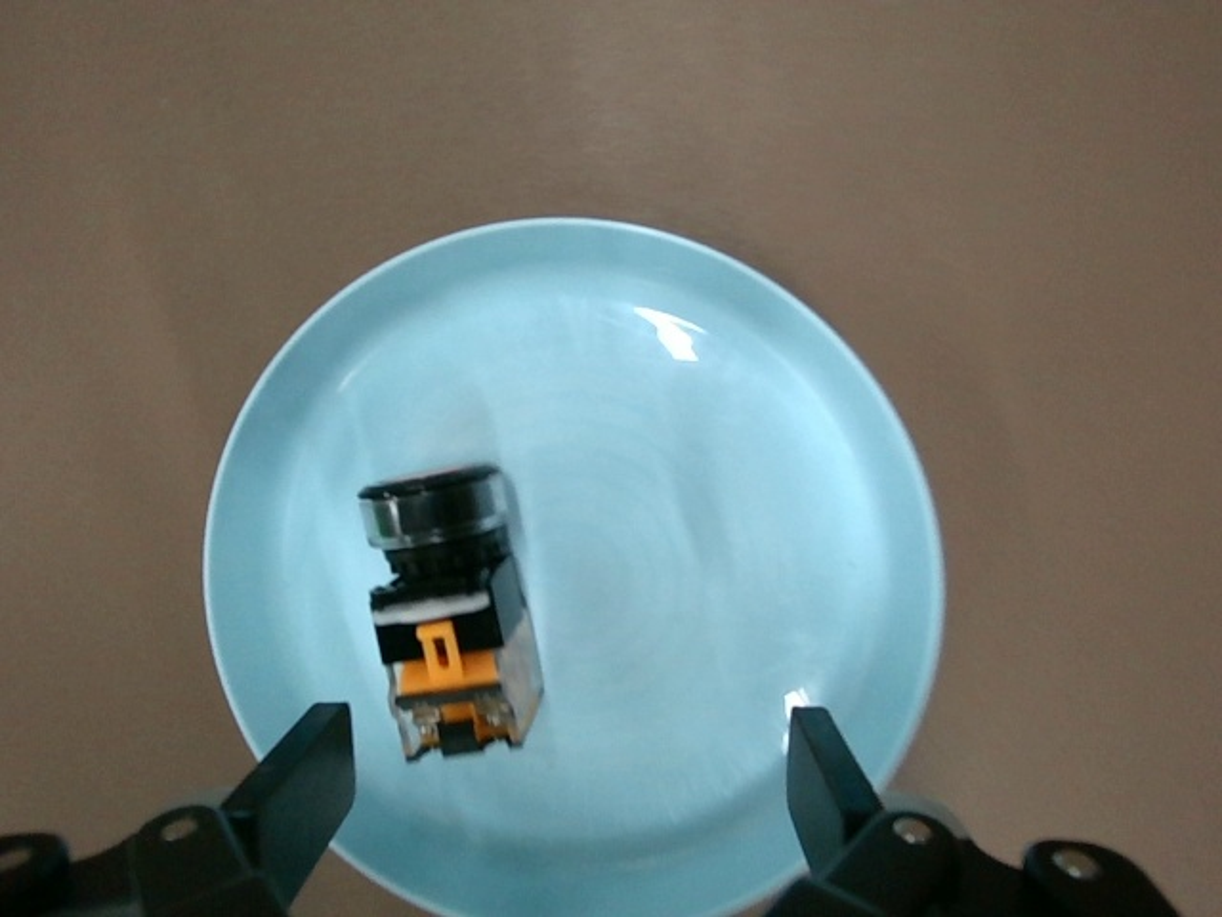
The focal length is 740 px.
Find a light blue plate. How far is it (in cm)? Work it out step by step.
Location: (764, 476)
Edges: (205, 568), (944, 568)
Size in the image = 944 - 205 = 739 px
Real size ≈ 18.6 cm
Depth = focal length * real size / size in the image = 740 * 18.6 / 739 = 18.6 cm
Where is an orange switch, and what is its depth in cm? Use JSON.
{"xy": [447, 610], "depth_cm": 17.0}
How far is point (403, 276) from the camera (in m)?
0.184
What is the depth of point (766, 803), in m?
0.200
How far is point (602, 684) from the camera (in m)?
0.204
